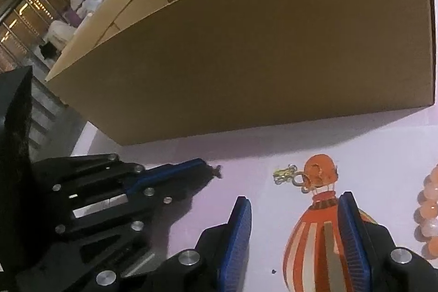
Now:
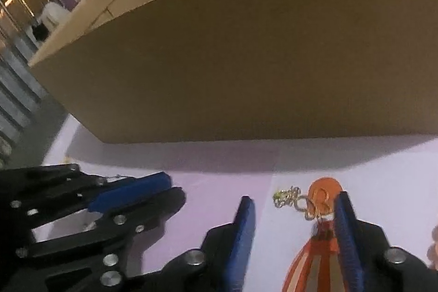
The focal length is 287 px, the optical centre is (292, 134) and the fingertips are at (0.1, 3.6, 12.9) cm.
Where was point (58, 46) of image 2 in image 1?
[71, 61]
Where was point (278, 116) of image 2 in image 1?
[270, 104]
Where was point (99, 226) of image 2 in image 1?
[129, 200]
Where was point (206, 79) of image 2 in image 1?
[203, 76]
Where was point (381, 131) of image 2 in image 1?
[367, 109]
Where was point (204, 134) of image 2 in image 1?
[209, 127]
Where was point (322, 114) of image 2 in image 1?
[309, 97]
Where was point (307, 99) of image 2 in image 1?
[293, 85]
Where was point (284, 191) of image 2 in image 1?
[282, 169]
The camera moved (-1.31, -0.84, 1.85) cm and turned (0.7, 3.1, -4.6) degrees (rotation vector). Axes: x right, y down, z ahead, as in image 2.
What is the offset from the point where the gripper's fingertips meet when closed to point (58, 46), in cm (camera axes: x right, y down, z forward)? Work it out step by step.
In image 1: (71, 61)
Lens distortion: too large to triangulate
Depth: about 18.7 cm
Right of the camera: about -21.3 cm
Down from the camera: about -8.0 cm
Offset = (right, down, depth) - fingertips = (-21.3, -8.0, 18.7) - (0.1, 3.6, 12.9) = (-21.4, -11.6, 5.8) cm
If I closed now, would that point be between the fingertips? no
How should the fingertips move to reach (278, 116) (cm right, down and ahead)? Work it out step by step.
In image 1: (270, 104)
Lens distortion: small
Without the rotation = (270, 104) rotated by (-0.7, -3.1, 4.6) degrees = (257, 105)
Disparity in x = 257 - 278 = -21 px
Pixels from centre = 257 - 292 = -35 px
Depth = (focal length * move right - pixels from centre * move ahead) / disparity = (287 * (-1.31) - (-35) * 1.85) / (-21) = (-375.97 - (-64.75)) / (-21) = -311.22 / (-21) = 14.8 cm
Right of the camera = (x - centre x) * depth / focal length = (278 - 292) * 14.8 / 287 = -0.7 cm
Down from the camera = (y - centre y) * depth / focal length = (116 - 134) * 14.8 / 287 = -0.9 cm
Offset = (right, down, depth) - fingertips = (-0.7, -0.9, 14.8) - (0.1, 3.6, 12.9) = (-0.8, -4.5, 1.9) cm
If I closed now, would that point be between the fingertips? no
